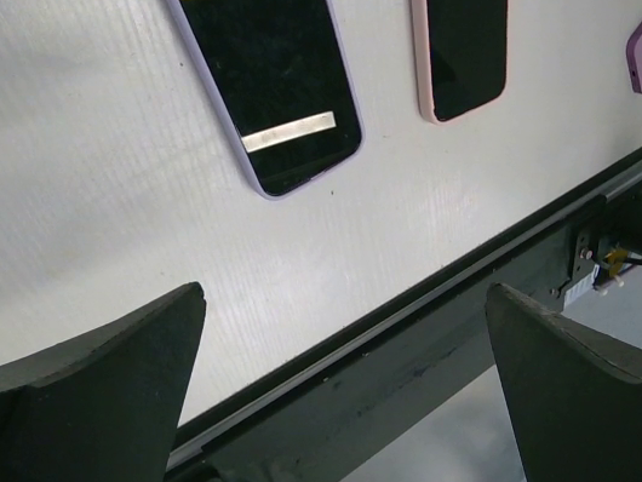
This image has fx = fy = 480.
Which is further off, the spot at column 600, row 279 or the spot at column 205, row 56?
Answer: The spot at column 600, row 279
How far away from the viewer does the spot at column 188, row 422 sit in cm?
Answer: 31.7 cm
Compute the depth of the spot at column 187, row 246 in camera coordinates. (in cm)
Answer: 26.5 cm
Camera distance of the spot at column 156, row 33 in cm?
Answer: 21.4 cm
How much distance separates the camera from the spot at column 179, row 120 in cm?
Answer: 23.5 cm
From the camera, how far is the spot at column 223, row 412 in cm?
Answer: 33.1 cm
